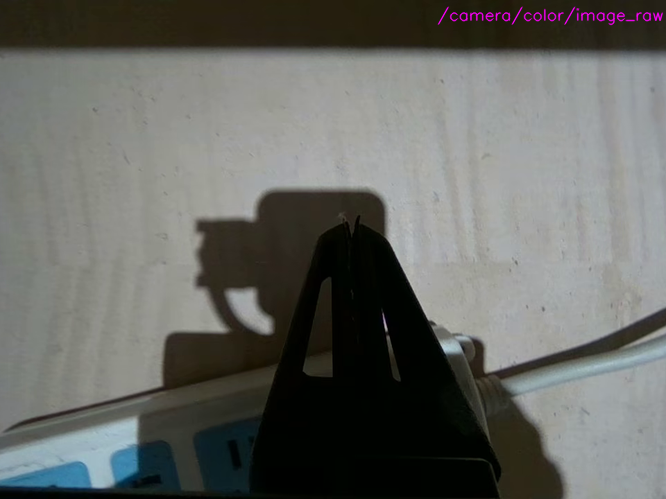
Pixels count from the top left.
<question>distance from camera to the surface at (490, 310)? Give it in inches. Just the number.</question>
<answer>7</answer>
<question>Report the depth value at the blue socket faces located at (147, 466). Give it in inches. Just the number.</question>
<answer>5</answer>
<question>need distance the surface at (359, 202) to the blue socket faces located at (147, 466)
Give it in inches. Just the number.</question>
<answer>4</answer>
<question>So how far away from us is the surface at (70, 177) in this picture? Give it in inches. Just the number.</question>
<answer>6</answer>
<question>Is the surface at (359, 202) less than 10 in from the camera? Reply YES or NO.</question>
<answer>YES</answer>
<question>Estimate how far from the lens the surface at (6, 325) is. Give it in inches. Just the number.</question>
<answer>6</answer>
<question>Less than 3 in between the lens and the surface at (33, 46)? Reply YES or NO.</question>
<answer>NO</answer>
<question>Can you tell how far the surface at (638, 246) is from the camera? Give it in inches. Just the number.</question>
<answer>7</answer>
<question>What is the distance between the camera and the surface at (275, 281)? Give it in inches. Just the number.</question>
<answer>7</answer>
